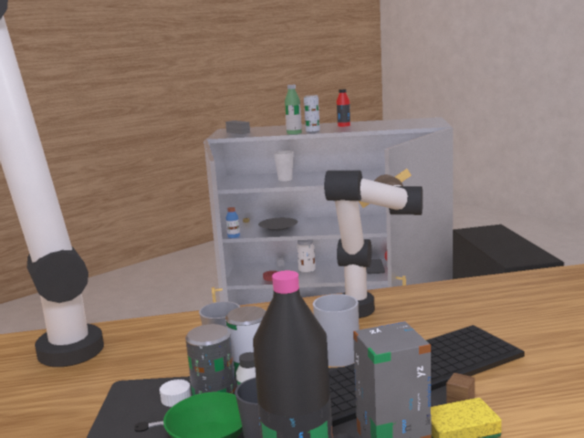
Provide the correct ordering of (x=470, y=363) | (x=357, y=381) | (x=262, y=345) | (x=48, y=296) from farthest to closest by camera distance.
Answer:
(x=48, y=296) → (x=470, y=363) → (x=357, y=381) → (x=262, y=345)

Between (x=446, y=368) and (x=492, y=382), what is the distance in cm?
7.6

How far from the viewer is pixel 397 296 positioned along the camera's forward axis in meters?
1.46

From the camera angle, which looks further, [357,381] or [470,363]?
[470,363]

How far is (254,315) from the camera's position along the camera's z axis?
1.15m

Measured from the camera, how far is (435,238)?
2.38 meters

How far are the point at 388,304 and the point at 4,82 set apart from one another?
0.86 metres

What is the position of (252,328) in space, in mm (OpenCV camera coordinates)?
(-67, 185, 1122)

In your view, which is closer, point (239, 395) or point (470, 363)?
point (239, 395)

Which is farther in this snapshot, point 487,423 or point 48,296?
point 48,296

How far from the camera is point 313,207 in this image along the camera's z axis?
2.77 meters

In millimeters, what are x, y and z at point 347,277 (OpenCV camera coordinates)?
(113, 121, 1361)

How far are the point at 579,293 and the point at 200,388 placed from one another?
2.757 ft

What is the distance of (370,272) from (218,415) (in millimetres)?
1668

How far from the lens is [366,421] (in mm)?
881

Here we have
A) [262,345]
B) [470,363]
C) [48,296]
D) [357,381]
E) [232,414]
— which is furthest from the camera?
[48,296]

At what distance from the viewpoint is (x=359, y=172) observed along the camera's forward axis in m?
1.22

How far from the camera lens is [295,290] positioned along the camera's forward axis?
753 mm

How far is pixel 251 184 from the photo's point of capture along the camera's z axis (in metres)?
2.56

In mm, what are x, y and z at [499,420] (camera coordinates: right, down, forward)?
(295, 286, 943)

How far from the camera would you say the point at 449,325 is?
1306 mm

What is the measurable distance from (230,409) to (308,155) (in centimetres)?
176.9

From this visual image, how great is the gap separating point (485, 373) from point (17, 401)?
798 mm
